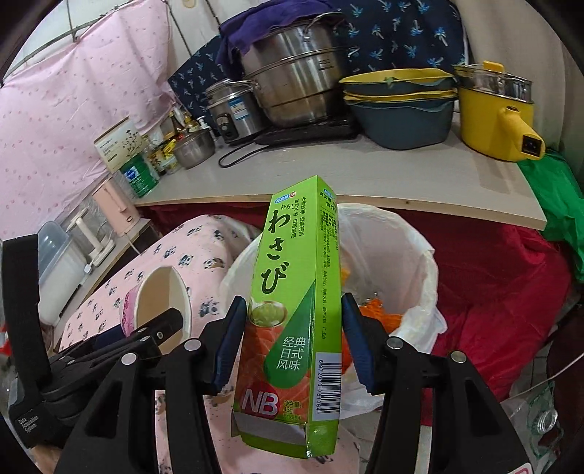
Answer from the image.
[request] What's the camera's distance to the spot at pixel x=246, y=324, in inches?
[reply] 4.5
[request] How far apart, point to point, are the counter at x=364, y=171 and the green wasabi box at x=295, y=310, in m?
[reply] 0.302
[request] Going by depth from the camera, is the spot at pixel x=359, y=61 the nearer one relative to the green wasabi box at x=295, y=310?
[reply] Nope.
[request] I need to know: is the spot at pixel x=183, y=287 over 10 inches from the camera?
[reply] Nope.
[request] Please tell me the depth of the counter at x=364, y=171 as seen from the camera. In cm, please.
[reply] 34.1
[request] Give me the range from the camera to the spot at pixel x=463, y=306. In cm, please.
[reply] 47.8
